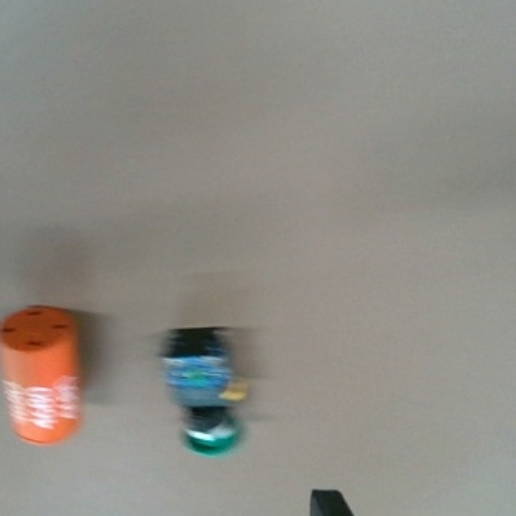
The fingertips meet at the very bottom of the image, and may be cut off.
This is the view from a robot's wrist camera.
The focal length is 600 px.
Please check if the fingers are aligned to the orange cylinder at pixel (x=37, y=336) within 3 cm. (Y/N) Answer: N
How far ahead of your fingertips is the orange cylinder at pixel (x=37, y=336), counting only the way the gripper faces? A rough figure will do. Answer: Roughly 19 cm ahead of the tips.
